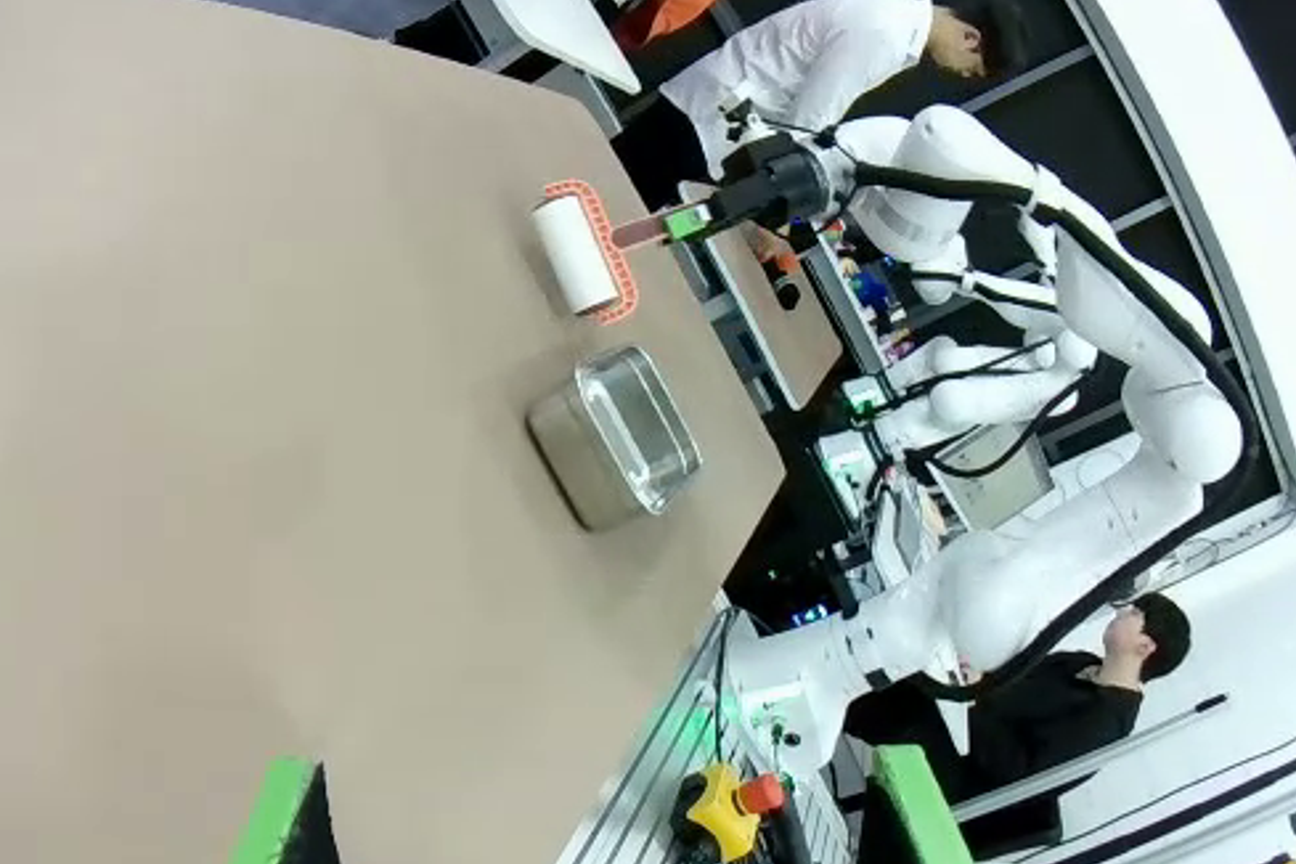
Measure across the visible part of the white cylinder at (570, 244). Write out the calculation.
True size ≈ 10.7 cm
Edges: (551, 199), (598, 308)
Size in the image = √((598 - 551)² + (308 - 199)²) = 119 px
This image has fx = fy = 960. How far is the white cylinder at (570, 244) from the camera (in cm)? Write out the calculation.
Distance = focal length · true size / size in the image = 960 · 10.7 / 119 = 86.3 cm
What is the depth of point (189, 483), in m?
0.41
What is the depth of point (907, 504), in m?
2.76
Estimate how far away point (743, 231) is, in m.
2.44
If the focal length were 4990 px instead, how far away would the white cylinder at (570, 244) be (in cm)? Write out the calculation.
Distance = focal length · true size / size in the image = 4990 · 10.7 / 119 = 448.7 cm
